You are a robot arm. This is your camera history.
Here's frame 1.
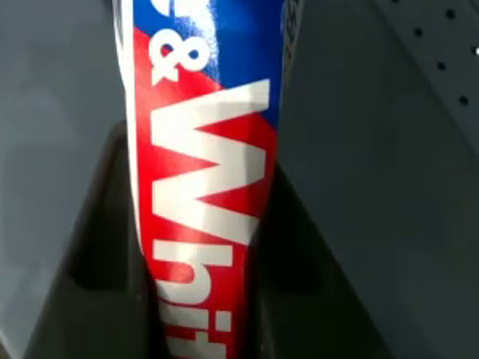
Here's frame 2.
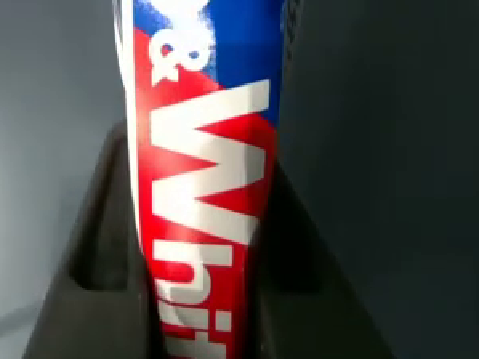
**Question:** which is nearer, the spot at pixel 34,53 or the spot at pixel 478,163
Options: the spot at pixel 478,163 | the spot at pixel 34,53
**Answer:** the spot at pixel 34,53

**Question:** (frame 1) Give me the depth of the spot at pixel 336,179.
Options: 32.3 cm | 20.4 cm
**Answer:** 32.3 cm

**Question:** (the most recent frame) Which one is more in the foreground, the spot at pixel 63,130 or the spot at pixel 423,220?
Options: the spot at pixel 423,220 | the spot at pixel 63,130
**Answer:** the spot at pixel 63,130

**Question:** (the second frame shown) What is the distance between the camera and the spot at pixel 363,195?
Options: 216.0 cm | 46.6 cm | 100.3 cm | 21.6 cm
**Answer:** 21.6 cm

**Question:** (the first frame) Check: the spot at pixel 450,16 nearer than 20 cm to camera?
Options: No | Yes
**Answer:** No

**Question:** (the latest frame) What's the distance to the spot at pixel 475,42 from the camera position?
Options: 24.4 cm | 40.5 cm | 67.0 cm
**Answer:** 24.4 cm

